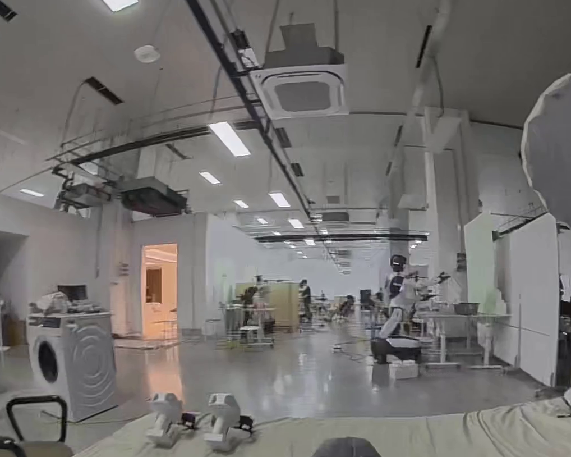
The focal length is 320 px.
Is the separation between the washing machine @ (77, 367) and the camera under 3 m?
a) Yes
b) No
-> a
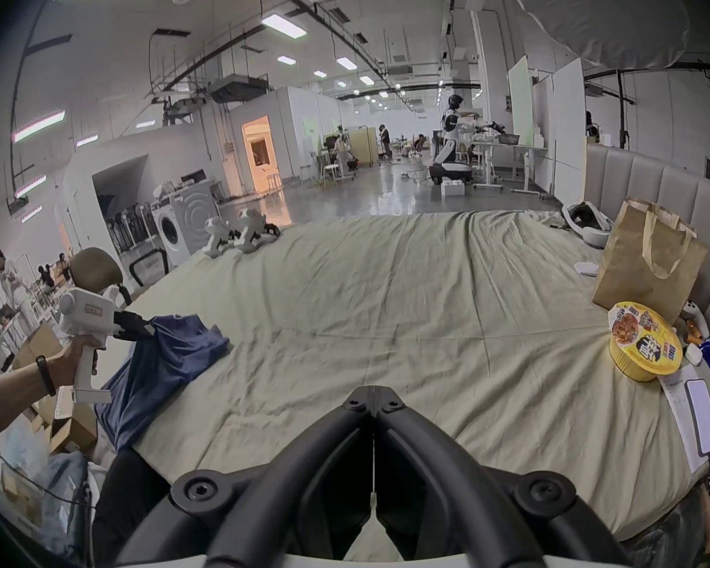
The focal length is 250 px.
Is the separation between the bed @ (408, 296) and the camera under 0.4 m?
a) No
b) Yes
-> a
